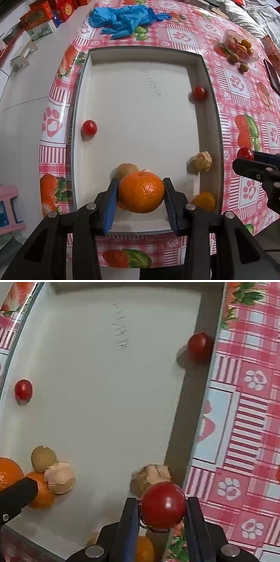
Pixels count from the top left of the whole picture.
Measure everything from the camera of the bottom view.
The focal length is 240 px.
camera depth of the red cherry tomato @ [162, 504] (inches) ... 4.2
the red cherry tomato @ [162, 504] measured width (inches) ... 0.8
